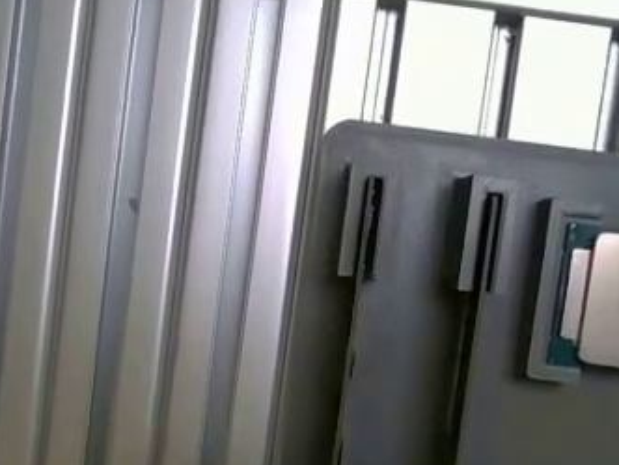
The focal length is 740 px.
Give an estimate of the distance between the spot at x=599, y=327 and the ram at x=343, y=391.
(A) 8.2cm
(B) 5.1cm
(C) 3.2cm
(A) 8.2cm
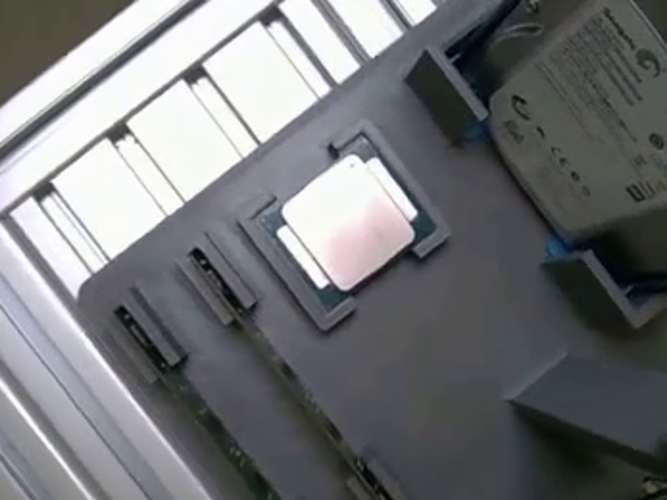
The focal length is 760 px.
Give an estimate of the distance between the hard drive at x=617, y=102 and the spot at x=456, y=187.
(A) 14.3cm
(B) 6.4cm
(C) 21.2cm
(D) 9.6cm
(D) 9.6cm
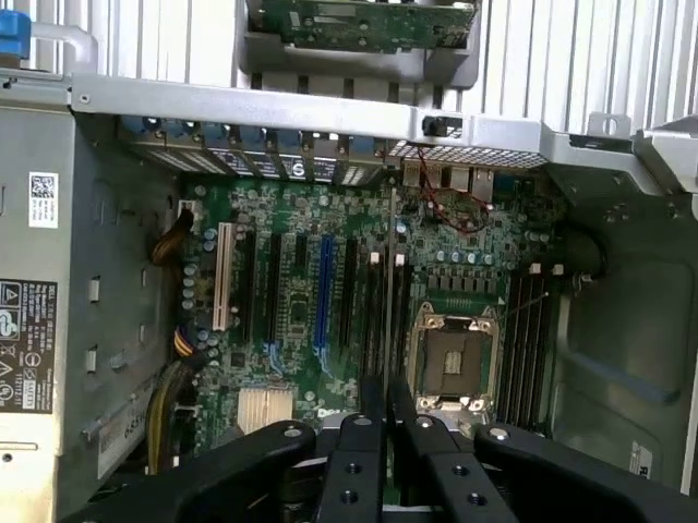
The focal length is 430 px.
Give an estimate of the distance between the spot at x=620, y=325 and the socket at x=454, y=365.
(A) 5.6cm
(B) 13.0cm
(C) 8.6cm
(B) 13.0cm
